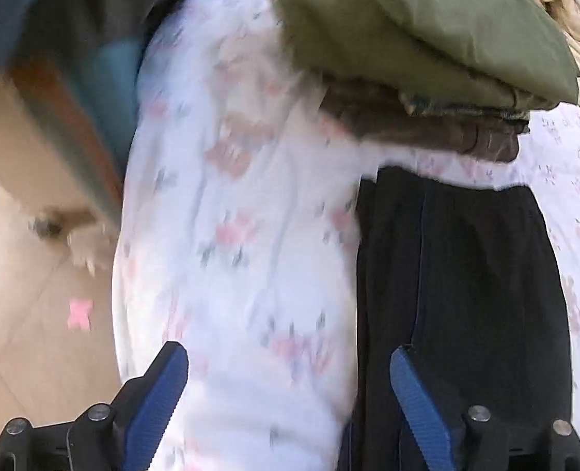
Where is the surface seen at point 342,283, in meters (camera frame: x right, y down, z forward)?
(0.040, 0.036, 0.237)

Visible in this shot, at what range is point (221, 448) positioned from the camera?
165mm

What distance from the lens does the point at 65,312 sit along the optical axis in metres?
0.62

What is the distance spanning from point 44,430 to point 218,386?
0.14 metres

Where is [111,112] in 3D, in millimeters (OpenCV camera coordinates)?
(-125, -90, 189)

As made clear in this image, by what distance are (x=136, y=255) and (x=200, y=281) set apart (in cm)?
5.8

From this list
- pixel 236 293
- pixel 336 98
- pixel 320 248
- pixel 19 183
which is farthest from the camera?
pixel 19 183

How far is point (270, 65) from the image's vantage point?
30.2cm

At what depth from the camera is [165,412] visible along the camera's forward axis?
3.22 inches

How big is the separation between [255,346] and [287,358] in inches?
0.92

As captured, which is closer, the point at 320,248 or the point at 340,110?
the point at 320,248

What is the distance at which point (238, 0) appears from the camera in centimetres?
38.6

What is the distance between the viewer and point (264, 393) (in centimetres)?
18.8

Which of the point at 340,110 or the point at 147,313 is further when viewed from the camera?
the point at 340,110

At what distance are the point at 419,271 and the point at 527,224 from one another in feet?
0.56

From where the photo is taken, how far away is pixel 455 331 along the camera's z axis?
22.3 cm

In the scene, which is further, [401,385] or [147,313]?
[147,313]

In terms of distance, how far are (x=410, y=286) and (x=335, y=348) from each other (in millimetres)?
75

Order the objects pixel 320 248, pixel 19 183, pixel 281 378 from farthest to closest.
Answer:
pixel 19 183 > pixel 320 248 > pixel 281 378

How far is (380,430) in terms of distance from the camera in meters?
0.18

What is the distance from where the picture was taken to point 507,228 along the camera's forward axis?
271mm

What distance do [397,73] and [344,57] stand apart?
42 mm

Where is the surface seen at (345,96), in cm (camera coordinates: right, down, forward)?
(5.1, -12.8, 27.0)
